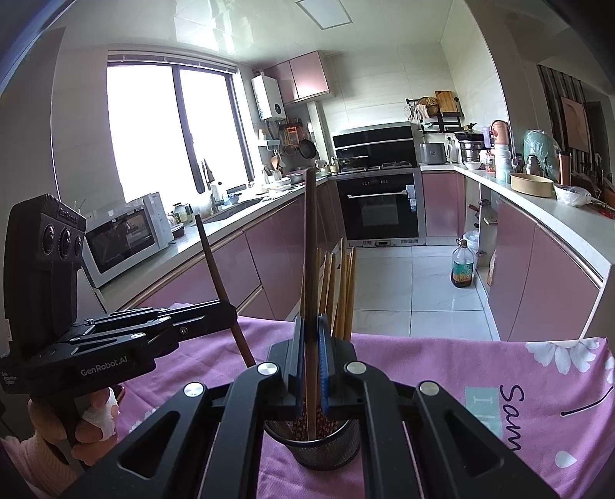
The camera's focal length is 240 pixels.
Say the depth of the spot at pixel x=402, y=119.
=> 208.4 cm
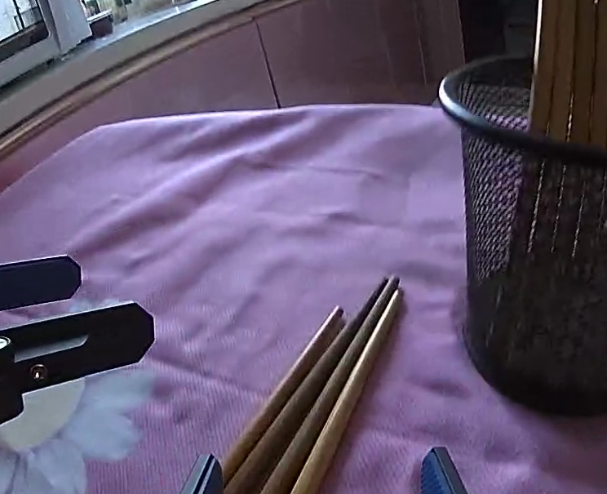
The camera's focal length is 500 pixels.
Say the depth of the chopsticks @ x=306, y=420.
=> 16.4 cm
